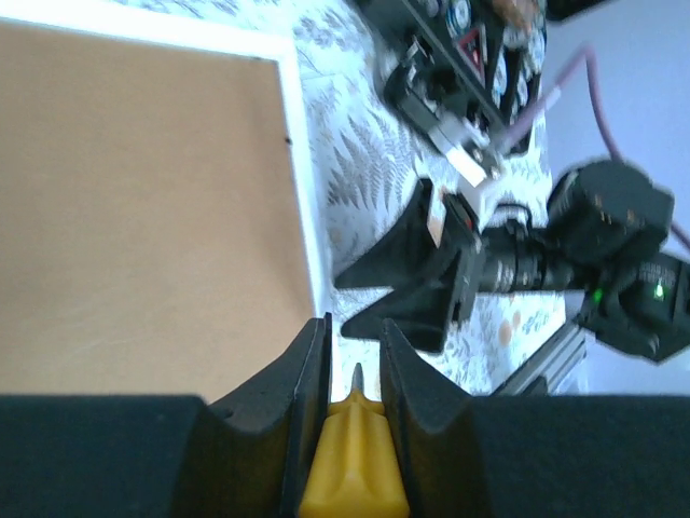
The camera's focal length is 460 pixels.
Distance from the spot at pixel (465,77) to the spot at pixel (603,81) in cm? Just the number.
39.2
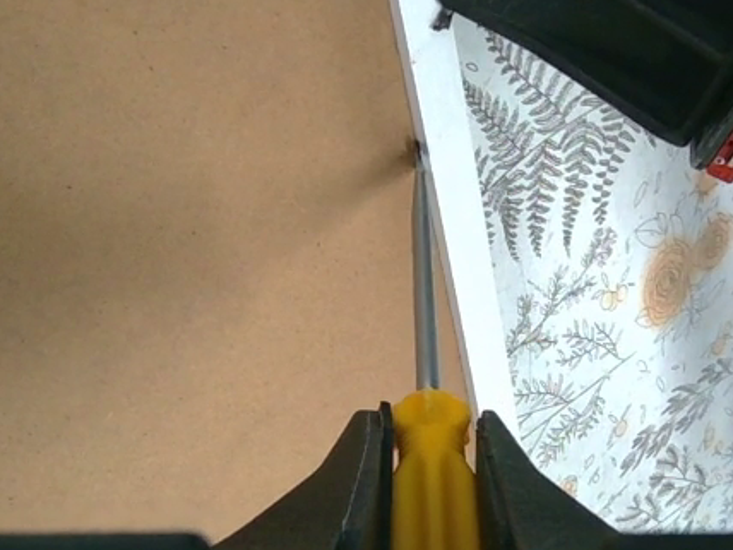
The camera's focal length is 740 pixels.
Distance from the spot at pixel (45,329) to the spot at pixel (435,437) in cm? Just the number.
11.5
